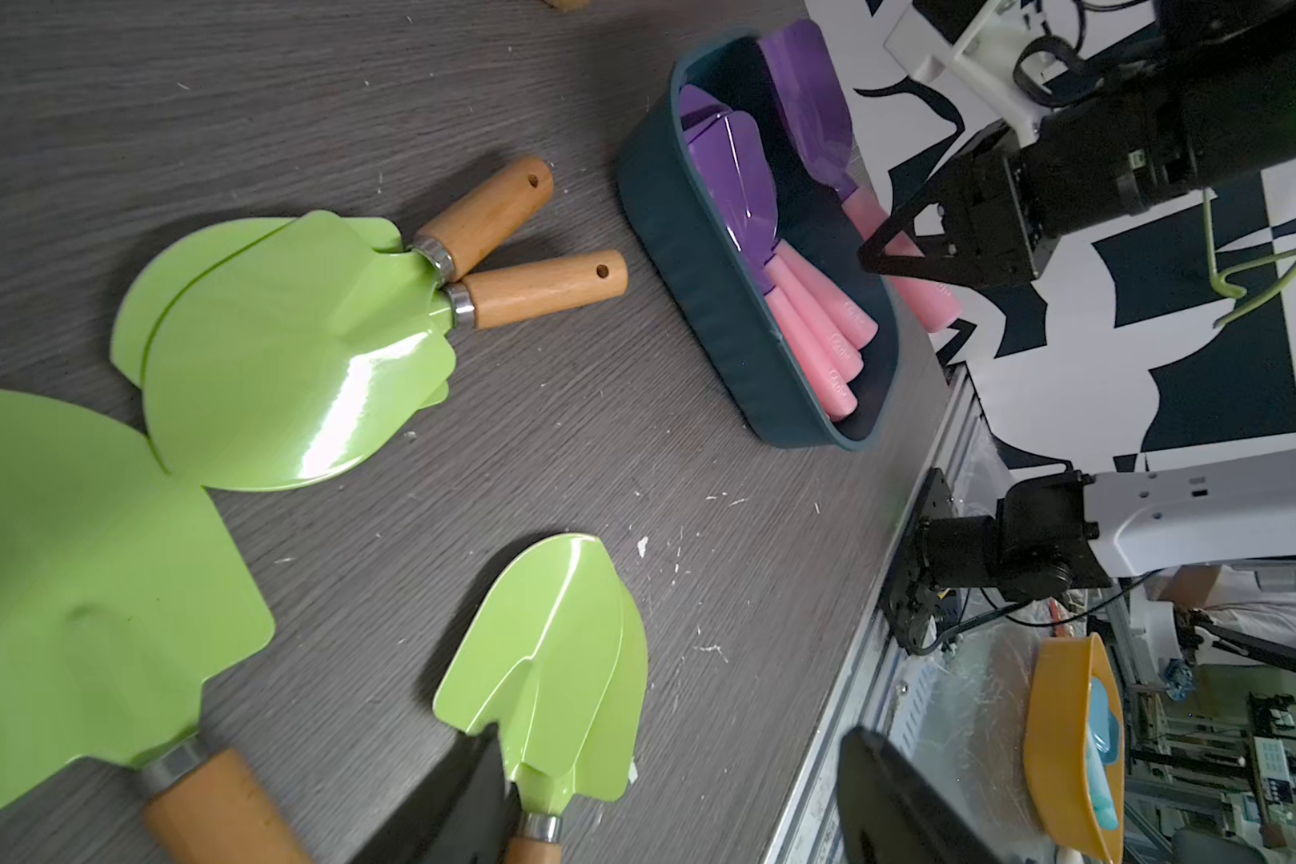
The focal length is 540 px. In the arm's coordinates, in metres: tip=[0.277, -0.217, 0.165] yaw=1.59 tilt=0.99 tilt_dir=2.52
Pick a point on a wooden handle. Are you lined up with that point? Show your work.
Wooden handle: at (227, 838)
Where the gripper would land if it went straight down: (396, 687)
Error right in the picture ≈ -0.047 m
Error up in the picture ≈ -0.031 m
Picture right, in the arm's axes = (cos(yaw), sin(yaw)) = (cos(1.59), sin(1.59)) = (-0.019, 1.000)
Picture up, in the arm's axes = (-sin(yaw), cos(yaw)) = (-1.000, -0.019)
Move = error right × picture right + error up × picture up = -0.047 × (-0.019, 1.000) + (-0.031) × (-1.000, -0.019) = (0.032, -0.046) m
New position = tip + move = (0.277, -0.217) + (0.032, -0.046) = (0.309, -0.263) m
Distance to move = √(0.032² + (-0.046)²) = 0.056 m
Lined up (within 0.02 m)? 0.056 ≥ 0.02, so no
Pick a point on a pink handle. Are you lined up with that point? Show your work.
Pink handle: at (852, 322)
Where the gripper would land if it went straight down: (396, 687)
Error right in the picture ≈ 0.271 m
Error up in the picture ≈ 0.218 m
Picture right, in the arm's axes = (cos(yaw), sin(yaw)) = (cos(1.59), sin(1.59)) = (-0.019, 1.000)
Picture up, in the arm's axes = (-sin(yaw), cos(yaw)) = (-1.000, -0.019)
Move = error right × picture right + error up × picture up = 0.271 × (-0.019, 1.000) + 0.218 × (-1.000, -0.019) = (-0.223, 0.267) m
New position = tip + move = (0.277, -0.217) + (-0.223, 0.267) = (0.054, 0.050) m
Distance to move = √((-0.223)² + 0.267²) = 0.348 m
Lined up (within 0.02 m)? 0.348 ≥ 0.02, so no
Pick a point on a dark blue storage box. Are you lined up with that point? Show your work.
Dark blue storage box: at (671, 211)
Where the gripper would land if it went straight down: (396, 687)
Error right in the picture ≈ 0.100 m
Error up in the picture ≈ 0.222 m
Picture right, in the arm's axes = (cos(yaw), sin(yaw)) = (cos(1.59), sin(1.59)) = (-0.019, 1.000)
Picture up, in the arm's axes = (-sin(yaw), cos(yaw)) = (-1.000, -0.019)
Move = error right × picture right + error up × picture up = 0.100 × (-0.019, 1.000) + 0.222 × (-1.000, -0.019) = (-0.224, 0.096) m
New position = tip + move = (0.277, -0.217) + (-0.224, 0.096) = (0.053, -0.121) m
Distance to move = √((-0.224)² + 0.096²) = 0.244 m
Lined up (within 0.02 m)? 0.244 ≥ 0.02, so no
